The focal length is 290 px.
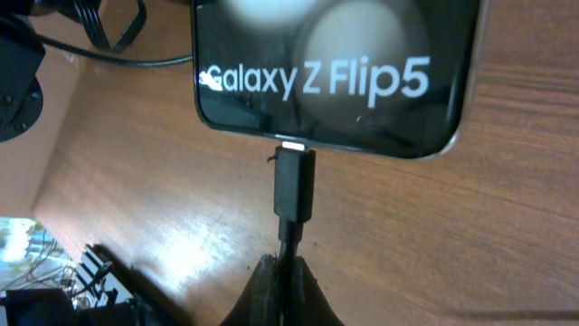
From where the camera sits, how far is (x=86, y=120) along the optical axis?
653 mm

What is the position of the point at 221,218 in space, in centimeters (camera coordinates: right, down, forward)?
(-8.2, 7.1, 36.7)

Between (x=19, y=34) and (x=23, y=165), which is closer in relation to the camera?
(x=19, y=34)

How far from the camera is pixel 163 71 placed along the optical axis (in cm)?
52.2

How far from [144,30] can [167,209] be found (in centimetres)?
40.1

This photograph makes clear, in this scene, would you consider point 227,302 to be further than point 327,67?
Yes

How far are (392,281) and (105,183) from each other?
1.711 ft

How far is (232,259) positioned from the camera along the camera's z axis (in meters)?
0.34

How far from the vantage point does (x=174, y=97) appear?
48.3cm

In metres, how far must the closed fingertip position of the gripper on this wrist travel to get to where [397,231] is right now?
0.19

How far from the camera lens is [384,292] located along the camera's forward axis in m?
0.25

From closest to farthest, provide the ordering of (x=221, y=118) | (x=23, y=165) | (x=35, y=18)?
(x=221, y=118) < (x=35, y=18) < (x=23, y=165)

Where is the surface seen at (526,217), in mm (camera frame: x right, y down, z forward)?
(173, 40, 209)

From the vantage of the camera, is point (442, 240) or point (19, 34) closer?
point (19, 34)

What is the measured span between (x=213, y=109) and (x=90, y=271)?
51.1 centimetres

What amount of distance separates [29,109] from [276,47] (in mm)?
175

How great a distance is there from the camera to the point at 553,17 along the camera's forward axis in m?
0.23

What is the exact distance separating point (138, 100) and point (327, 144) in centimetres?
56.7

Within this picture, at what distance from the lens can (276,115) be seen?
7.3 centimetres

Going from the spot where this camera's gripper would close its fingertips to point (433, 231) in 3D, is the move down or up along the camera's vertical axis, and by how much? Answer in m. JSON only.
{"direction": "down", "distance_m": 0.022}

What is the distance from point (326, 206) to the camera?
295 mm

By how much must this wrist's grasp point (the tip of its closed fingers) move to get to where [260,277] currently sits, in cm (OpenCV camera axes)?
(-0.7, -0.5, -1.9)

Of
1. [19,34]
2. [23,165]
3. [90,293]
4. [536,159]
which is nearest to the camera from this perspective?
[19,34]

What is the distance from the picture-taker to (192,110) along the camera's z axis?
44.9 cm

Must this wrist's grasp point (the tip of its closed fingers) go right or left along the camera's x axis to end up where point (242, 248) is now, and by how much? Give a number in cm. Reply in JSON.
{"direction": "left", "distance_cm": 5.0}

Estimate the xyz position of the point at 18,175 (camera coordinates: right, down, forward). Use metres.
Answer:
(-0.640, 0.031, 0.694)

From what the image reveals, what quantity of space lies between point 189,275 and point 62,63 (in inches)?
25.67
